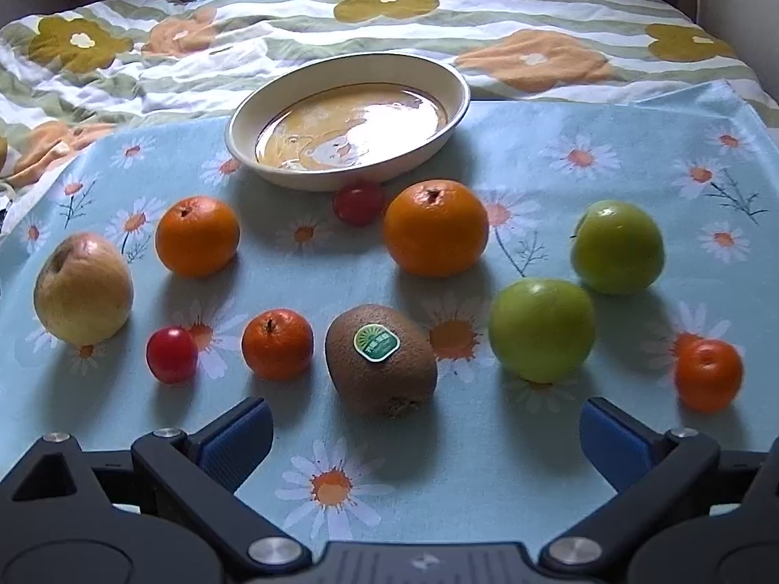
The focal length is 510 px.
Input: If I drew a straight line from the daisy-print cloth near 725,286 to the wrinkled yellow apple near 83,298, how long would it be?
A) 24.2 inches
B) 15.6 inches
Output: B
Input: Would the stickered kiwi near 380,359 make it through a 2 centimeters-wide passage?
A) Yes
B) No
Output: B
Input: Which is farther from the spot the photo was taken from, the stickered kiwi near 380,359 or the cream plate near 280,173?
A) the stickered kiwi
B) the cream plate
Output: B
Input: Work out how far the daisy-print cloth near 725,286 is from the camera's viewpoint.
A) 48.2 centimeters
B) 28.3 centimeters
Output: B
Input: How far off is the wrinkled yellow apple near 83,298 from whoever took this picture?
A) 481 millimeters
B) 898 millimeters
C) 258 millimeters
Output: C
